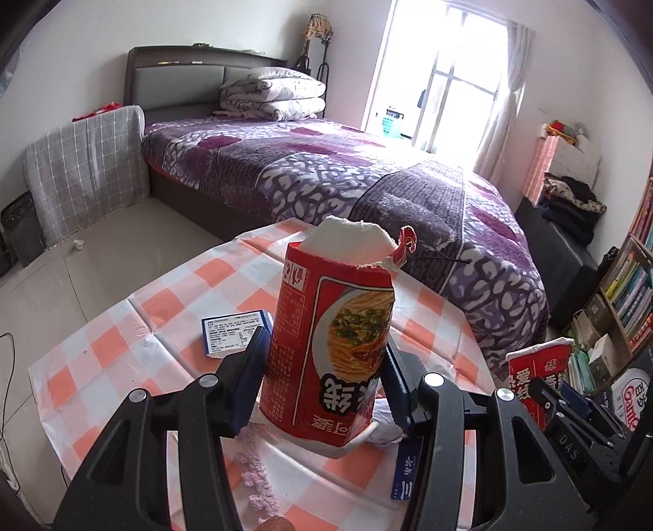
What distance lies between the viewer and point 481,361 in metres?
0.38

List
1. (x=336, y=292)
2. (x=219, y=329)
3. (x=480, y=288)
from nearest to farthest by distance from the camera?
(x=336, y=292)
(x=219, y=329)
(x=480, y=288)

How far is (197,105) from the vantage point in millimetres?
1338

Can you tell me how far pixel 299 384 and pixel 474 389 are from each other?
381 mm

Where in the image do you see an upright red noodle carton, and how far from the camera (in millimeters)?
(330, 322), 84 millimeters

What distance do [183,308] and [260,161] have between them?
51.2 centimetres

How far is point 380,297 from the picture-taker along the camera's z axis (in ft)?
0.28

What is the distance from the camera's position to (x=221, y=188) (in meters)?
0.73

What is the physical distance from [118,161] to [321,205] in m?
1.06

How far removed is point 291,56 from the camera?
1773 millimetres

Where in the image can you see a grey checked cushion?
(85,166)

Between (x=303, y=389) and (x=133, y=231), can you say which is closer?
(x=303, y=389)

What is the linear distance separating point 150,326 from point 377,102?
9.278ft

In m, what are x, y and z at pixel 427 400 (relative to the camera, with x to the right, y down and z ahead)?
(0.034, 0.041, 0.067)

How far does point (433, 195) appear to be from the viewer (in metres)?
0.68

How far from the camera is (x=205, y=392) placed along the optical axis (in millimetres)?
66

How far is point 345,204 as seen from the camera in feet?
1.89

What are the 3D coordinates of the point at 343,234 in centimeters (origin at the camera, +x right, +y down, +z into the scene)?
(0.9, -1.4, 9.6)

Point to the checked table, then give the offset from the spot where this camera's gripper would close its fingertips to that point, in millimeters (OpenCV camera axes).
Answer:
[172, 310], offset (-226, 25, 198)

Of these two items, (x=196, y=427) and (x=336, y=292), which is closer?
(x=196, y=427)
